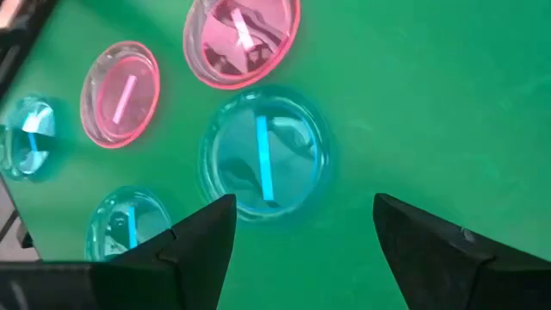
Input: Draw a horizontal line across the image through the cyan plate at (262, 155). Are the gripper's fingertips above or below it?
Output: below
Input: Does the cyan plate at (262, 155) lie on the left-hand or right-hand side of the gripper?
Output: left
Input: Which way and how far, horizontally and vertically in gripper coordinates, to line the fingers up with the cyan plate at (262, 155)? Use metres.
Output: left 0.027 meters and down 0.052 meters
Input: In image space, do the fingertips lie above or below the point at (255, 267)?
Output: above
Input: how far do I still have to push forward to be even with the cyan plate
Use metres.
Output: about 0.195 meters
